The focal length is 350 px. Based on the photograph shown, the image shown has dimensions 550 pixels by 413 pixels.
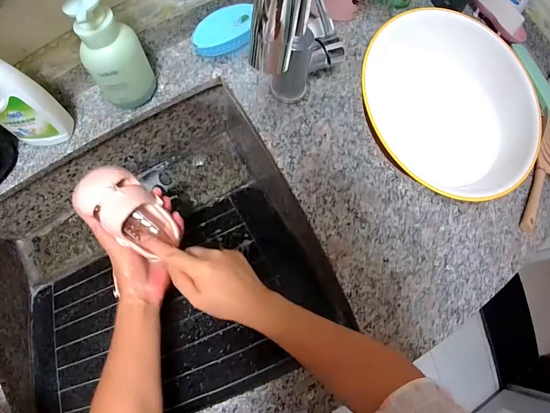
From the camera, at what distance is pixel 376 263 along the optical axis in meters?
0.43

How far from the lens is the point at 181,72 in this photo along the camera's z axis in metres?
0.47

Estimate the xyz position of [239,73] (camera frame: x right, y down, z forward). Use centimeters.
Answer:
(-4.4, -19.3, 48.2)

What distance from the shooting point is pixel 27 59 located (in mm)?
341

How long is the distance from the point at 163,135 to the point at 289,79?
0.821 feet

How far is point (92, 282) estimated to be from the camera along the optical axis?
558mm

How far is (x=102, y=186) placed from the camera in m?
0.36

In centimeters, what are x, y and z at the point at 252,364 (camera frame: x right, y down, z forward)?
(-2.1, 20.5, 42.4)

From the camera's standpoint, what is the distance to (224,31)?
1.469 ft

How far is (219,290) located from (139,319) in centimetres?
10.9

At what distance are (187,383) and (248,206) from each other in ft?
1.04

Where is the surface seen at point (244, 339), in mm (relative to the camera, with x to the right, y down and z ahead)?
(-36, 180, 452)

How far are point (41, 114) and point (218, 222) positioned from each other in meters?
0.34

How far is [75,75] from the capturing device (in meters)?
0.42

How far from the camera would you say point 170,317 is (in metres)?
0.50

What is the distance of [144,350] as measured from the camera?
34.4 centimetres
